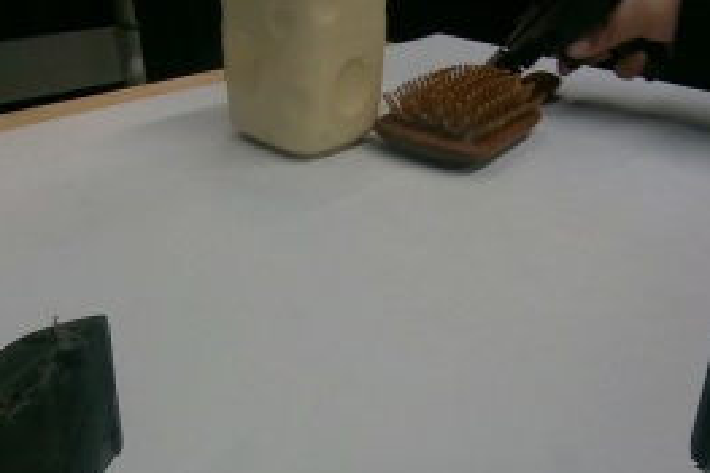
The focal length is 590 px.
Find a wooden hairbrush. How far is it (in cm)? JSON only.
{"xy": [462, 112], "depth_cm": 37.0}
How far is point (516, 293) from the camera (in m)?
0.263
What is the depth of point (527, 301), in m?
0.258
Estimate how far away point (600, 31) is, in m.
0.426
